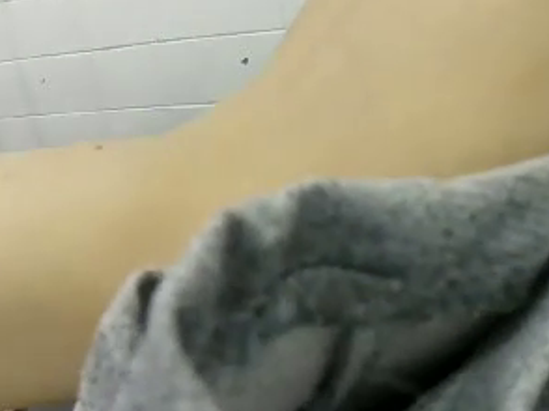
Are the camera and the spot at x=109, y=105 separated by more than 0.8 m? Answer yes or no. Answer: yes
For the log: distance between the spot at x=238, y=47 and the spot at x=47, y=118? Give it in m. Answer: 0.674 m
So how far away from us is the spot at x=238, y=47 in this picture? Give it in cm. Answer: 174.7 cm
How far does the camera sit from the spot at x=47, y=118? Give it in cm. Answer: 200.1 cm
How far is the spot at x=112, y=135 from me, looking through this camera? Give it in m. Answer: 1.954 m
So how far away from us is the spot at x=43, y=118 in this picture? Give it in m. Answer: 2.006 m
